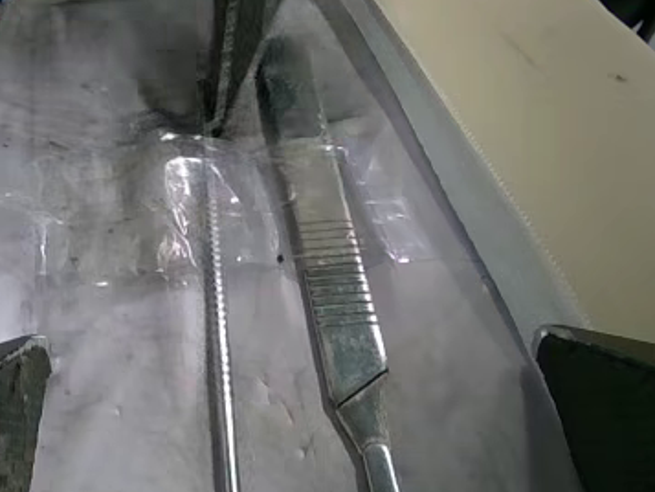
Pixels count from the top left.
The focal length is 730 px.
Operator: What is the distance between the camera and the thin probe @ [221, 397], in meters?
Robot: 0.100
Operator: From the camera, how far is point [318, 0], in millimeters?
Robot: 171
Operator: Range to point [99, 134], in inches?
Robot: 5.1
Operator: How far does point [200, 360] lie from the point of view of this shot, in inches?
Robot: 4.1
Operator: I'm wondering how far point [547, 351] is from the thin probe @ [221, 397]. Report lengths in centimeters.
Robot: 4.4
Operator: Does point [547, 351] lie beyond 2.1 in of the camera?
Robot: yes
